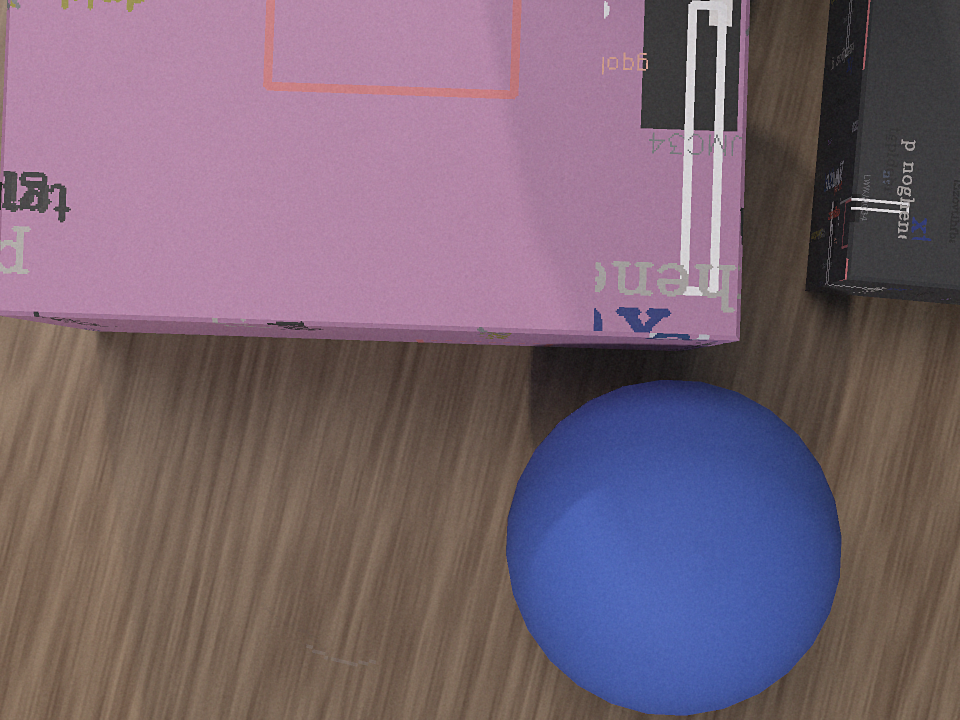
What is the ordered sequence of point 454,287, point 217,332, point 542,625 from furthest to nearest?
1. point 217,332
2. point 542,625
3. point 454,287

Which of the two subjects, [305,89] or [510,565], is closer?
[305,89]

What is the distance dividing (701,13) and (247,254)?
90 millimetres

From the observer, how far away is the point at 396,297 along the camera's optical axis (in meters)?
0.280

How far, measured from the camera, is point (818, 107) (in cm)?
35.8

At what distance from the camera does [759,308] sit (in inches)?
14.07

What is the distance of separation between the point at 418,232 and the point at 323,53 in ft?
0.116

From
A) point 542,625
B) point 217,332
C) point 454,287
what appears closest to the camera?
point 454,287

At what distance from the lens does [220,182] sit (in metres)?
0.280

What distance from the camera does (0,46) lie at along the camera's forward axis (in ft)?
1.172

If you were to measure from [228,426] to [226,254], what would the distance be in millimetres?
84

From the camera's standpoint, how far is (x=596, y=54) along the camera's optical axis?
281 mm

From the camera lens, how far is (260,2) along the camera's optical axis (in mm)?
281

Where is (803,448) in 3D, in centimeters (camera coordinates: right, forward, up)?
(6.3, 31.2, -1.7)

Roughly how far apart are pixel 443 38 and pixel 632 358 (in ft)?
0.336

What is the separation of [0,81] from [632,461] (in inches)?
6.61

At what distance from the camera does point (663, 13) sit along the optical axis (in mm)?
282

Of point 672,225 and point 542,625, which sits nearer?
point 672,225

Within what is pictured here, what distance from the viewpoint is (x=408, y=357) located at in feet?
1.170

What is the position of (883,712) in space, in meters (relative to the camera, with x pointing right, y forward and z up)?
(0.089, 0.356, -0.078)

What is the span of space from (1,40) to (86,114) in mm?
90

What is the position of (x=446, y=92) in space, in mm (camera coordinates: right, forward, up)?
(-6, 281, 47)
